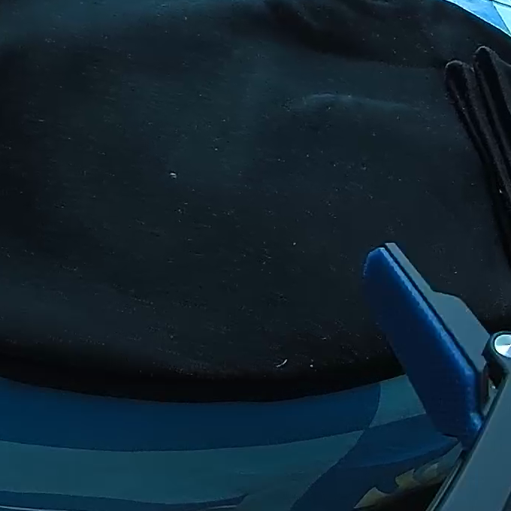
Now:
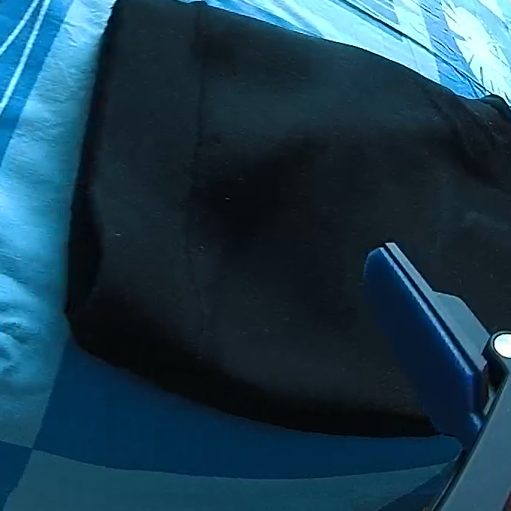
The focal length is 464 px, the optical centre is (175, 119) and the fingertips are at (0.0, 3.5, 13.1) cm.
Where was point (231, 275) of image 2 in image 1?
out of view
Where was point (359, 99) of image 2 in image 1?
out of view
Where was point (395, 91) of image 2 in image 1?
out of view
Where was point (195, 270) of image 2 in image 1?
out of view
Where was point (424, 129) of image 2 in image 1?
[215, 8]
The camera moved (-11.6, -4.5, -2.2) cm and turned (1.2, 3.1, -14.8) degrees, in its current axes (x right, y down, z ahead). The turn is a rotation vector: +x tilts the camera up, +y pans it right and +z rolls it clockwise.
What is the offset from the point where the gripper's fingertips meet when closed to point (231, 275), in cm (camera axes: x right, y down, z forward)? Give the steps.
In image 1: out of view, so can't triangulate
Estimated depth ~ 14.9 cm
Right of the camera ~ 1.9 cm
Down from the camera ~ 5.2 cm
Offset = (right, down, depth) - fingertips = (1.9, 5.2, 14.9) - (0.0, 3.5, 13.1) = (1.9, 1.7, 1.8) cm
Between the fingers? no
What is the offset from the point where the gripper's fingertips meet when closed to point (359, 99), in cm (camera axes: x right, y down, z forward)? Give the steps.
In image 1: out of view, so can't triangulate
Estimated depth ~ 20.9 cm
Right of the camera ~ 8.8 cm
Down from the camera ~ -0.9 cm
Offset = (right, down, depth) - fingertips = (8.8, -0.9, 20.9) - (0.0, 3.5, 13.1) = (8.8, -4.4, 7.8) cm
Between the fingers? no
